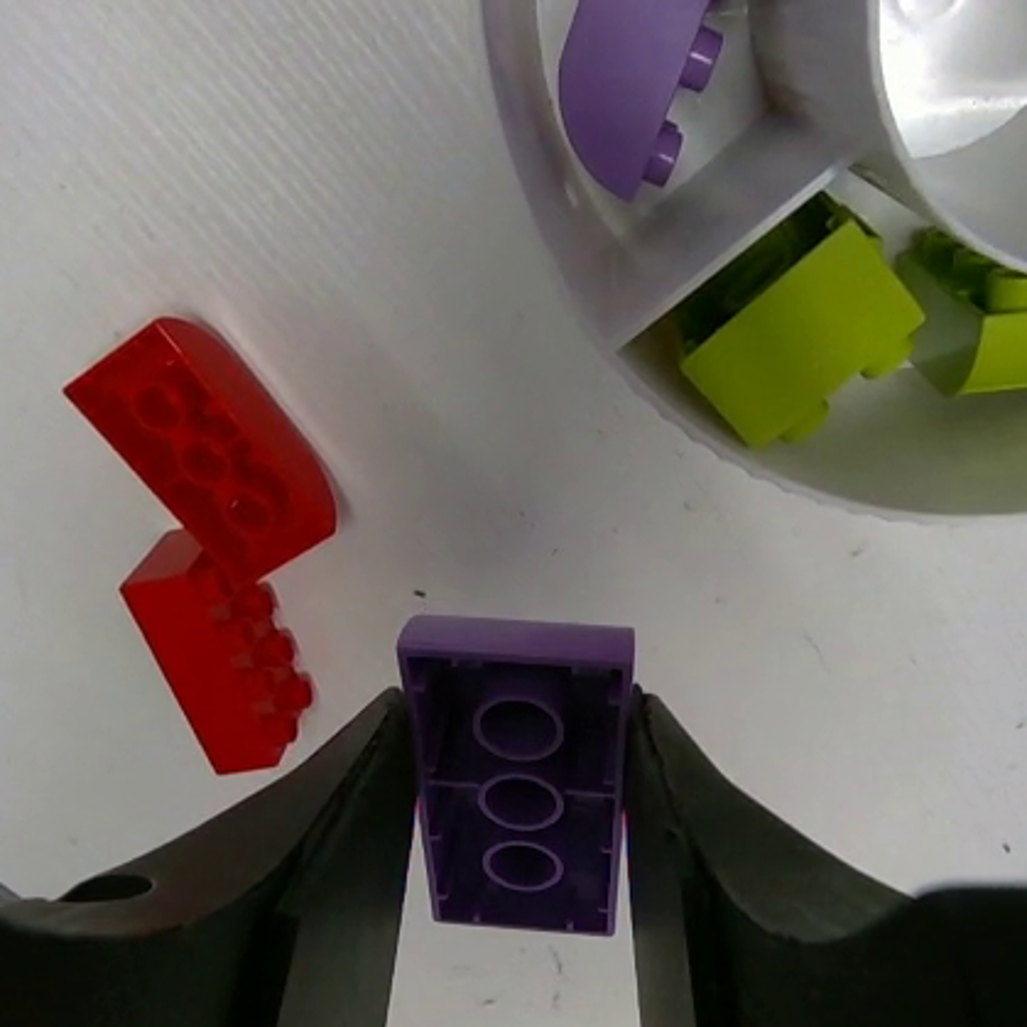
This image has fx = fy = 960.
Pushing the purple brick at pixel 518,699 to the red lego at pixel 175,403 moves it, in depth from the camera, farther
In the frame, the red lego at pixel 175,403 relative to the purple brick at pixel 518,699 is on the left.
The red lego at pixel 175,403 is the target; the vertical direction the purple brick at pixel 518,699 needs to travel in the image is up.
